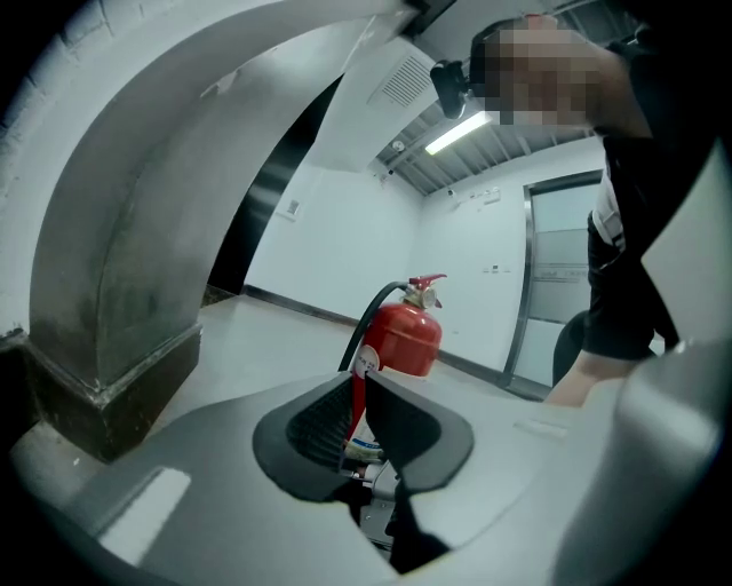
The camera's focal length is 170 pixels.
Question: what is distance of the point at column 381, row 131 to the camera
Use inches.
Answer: I'd say 71.4 in.

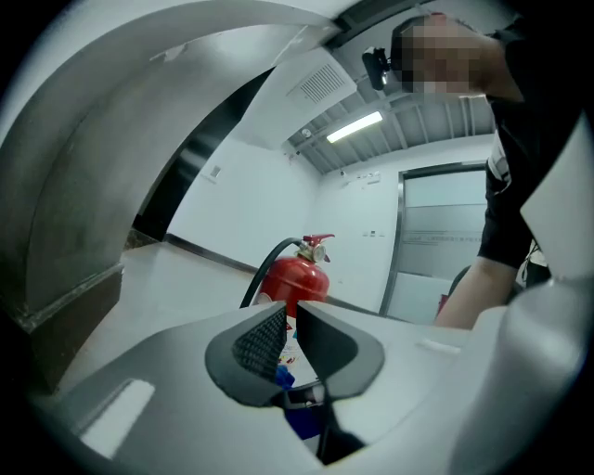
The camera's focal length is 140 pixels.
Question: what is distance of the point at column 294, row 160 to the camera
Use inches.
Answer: I'd say 126.5 in.

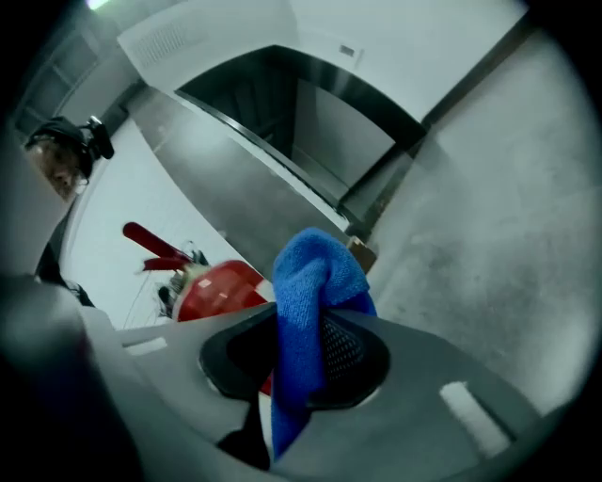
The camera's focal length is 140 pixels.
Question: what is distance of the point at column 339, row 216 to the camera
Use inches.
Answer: I'd say 34.8 in.

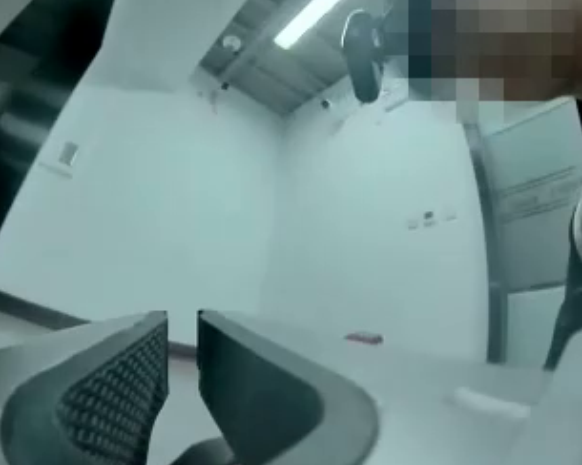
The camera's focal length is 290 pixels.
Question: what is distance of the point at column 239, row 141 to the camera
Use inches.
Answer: I'd say 125.5 in.

